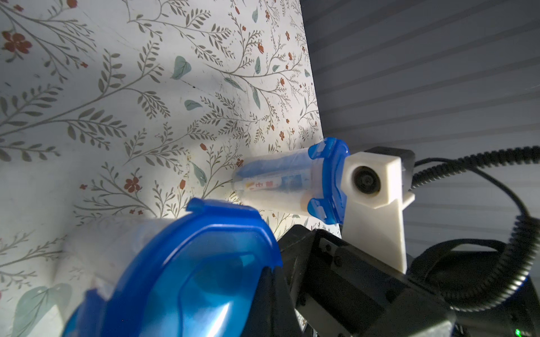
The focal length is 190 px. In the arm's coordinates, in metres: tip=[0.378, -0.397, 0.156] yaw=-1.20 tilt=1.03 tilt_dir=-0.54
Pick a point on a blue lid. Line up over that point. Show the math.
Blue lid: at (327, 208)
Where the gripper would land: (150, 232)
Offset right in the picture ≈ 0.105 m
Offset up in the picture ≈ 0.021 m
Picture right, in the arm's axes = (cos(yaw), sin(yaw)) = (cos(-1.20), sin(-1.20)) = (0.362, -0.932)
Picture up, in the arm's axes = (-sin(yaw), cos(yaw)) = (0.932, 0.362)
Move = offset right · picture right + offset up · picture up = 0.105 · (0.362, -0.932) + 0.021 · (0.932, 0.362) = (0.058, -0.090) m
Target = tip + move = (0.378, -0.397) + (0.058, -0.090) = (0.436, -0.487) m
Length of the move = √(0.058² + (-0.090)²) = 0.107 m
Lined up already (within 0.02 m)? 0.107 ≥ 0.02, so no
